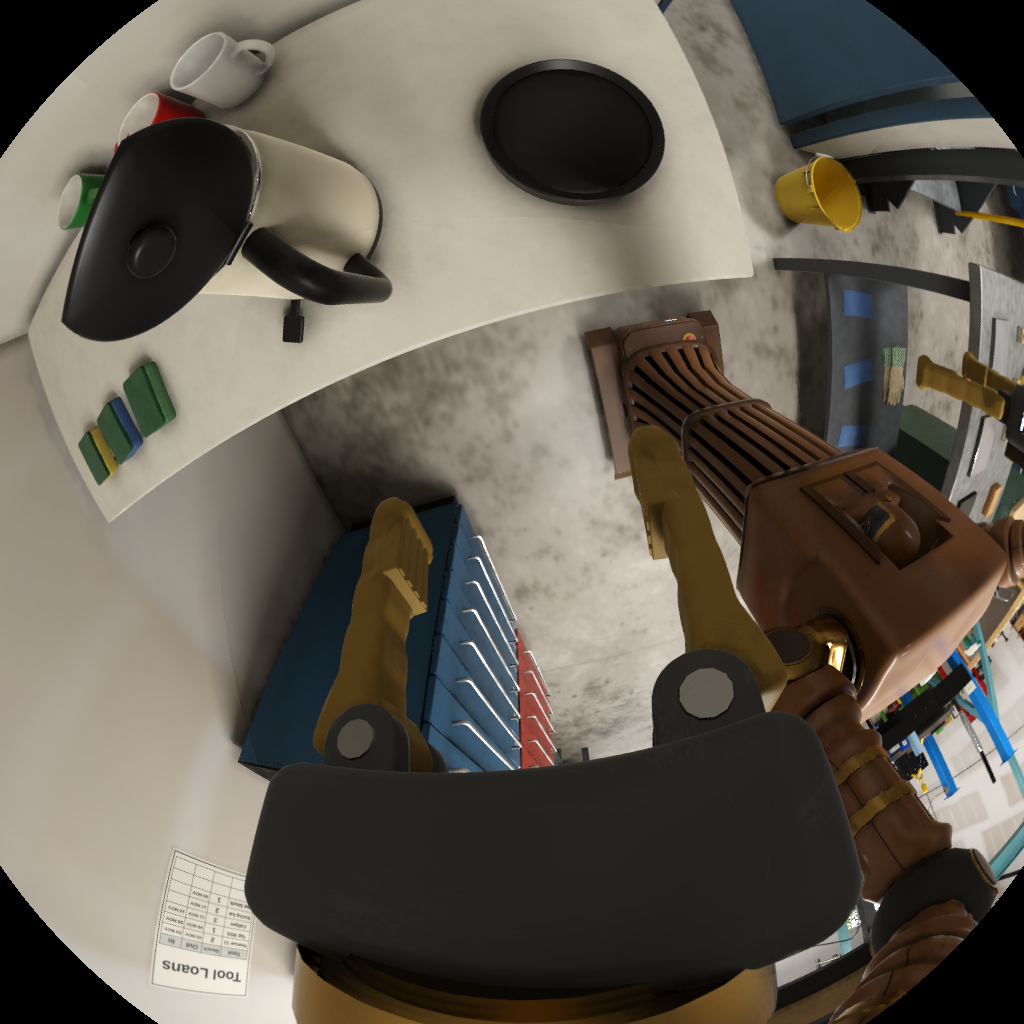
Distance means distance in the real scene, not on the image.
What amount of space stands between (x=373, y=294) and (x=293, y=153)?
0.436ft

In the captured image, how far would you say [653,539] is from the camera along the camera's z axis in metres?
0.10

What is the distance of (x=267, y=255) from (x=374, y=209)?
17.3 cm

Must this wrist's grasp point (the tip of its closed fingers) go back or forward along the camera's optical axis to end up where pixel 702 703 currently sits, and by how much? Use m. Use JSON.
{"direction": "back", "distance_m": 0.089}

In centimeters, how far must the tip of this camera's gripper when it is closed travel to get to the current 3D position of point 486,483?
134.2

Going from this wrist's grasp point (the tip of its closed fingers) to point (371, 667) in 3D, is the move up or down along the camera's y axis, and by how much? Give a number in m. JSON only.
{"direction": "down", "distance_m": 0.042}

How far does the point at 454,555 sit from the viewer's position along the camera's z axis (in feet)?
3.72

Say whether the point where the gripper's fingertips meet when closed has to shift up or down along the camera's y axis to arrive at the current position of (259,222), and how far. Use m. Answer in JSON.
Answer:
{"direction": "up", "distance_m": 0.168}

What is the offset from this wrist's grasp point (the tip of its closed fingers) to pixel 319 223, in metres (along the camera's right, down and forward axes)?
(-0.146, -0.207, 0.057)

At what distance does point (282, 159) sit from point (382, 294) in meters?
0.14

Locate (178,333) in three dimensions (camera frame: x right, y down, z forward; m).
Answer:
(-0.438, -0.234, 0.313)

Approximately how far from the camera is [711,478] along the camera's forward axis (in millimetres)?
703

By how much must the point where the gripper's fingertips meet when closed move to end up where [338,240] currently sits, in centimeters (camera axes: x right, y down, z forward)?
(-14.7, -21.8, 9.3)

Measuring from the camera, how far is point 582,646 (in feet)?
6.74

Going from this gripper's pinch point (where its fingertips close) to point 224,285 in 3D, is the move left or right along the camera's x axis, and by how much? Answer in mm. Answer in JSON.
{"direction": "left", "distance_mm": 198}

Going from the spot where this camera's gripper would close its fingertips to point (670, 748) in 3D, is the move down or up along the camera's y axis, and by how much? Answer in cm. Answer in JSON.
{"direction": "down", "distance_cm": 3.4}

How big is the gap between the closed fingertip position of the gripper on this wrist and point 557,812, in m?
0.11

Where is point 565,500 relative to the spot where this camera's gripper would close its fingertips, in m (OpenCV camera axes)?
(0.214, -0.041, 1.384)

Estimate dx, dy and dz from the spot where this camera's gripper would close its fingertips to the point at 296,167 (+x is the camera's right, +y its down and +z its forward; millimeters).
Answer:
(-146, -221, 6)

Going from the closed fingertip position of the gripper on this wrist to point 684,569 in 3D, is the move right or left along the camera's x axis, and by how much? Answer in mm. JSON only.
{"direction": "right", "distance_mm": 33}
